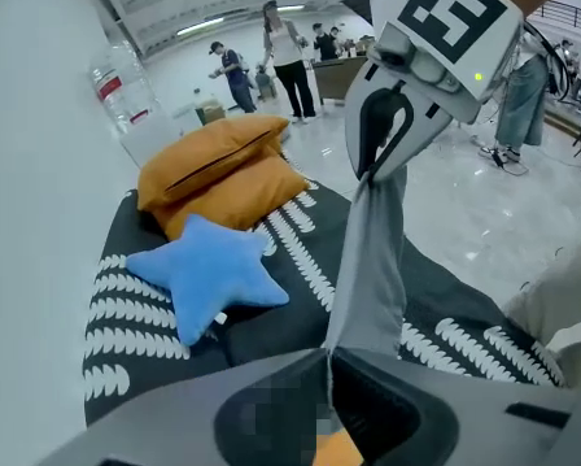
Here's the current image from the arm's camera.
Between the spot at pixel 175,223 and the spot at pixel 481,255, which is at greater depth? The spot at pixel 481,255
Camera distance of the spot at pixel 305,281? Approx. 20.5 inches
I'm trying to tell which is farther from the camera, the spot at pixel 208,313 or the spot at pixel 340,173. The spot at pixel 340,173
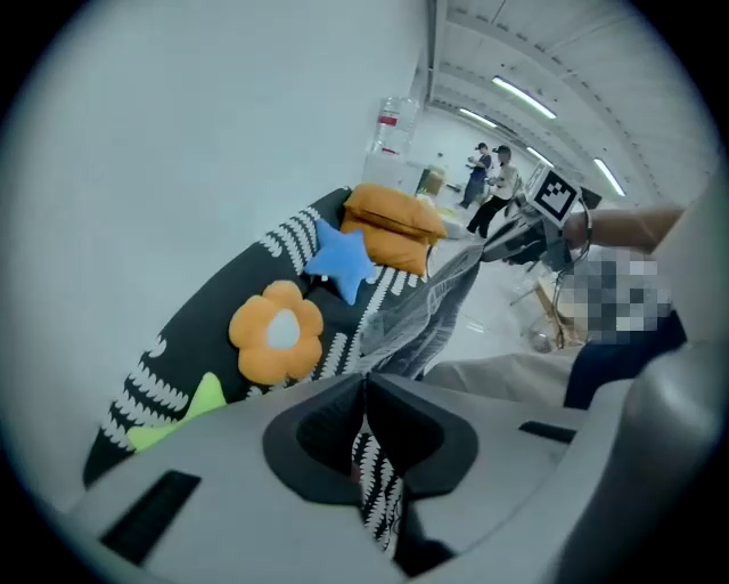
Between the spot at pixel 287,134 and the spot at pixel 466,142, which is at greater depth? The spot at pixel 466,142
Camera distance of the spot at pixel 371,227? Approx. 34.4 inches
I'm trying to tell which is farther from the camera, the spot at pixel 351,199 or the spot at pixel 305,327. The spot at pixel 351,199
